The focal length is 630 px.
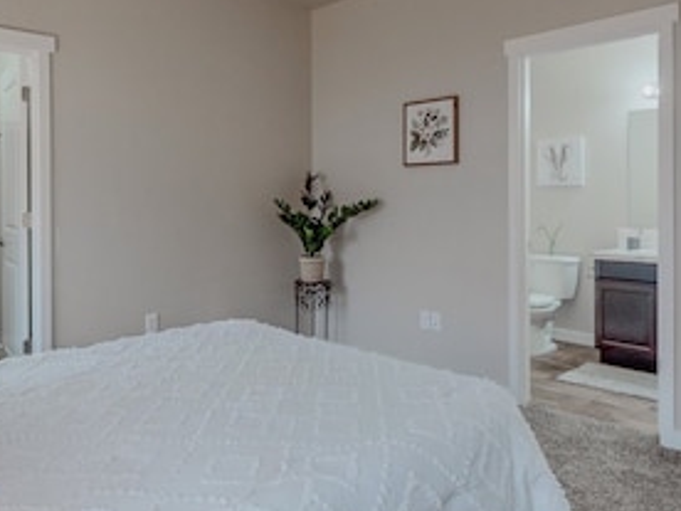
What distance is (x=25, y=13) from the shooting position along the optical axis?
3.21 m

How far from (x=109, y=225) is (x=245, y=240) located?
95 cm

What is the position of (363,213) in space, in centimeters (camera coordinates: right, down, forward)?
(17, -31, 434)

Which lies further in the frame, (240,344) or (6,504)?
(240,344)

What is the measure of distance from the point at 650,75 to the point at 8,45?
4.66 meters

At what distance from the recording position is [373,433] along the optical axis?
1532mm

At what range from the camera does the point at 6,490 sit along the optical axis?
4.24 ft

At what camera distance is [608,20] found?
3.03 m

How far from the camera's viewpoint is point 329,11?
4.43 meters

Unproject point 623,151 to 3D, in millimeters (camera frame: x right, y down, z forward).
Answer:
(2326, -865, 5026)

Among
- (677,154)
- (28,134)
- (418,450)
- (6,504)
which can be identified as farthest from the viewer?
(28,134)

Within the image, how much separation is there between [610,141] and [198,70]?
3.32m

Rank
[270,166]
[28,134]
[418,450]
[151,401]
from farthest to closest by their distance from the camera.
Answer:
[270,166] > [28,134] > [151,401] > [418,450]

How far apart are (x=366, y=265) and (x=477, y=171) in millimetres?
1101

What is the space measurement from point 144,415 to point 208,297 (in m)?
2.48

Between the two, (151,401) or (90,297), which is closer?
(151,401)

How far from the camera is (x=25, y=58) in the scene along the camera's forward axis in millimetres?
3348

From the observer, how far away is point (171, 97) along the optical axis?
383 cm

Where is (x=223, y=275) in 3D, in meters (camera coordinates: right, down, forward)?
(-0.76, 0.11, 4.20)

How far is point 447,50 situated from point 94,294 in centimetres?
253

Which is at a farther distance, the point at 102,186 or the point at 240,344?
the point at 102,186

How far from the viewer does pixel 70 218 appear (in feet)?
11.5

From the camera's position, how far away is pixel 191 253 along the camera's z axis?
13.2 feet
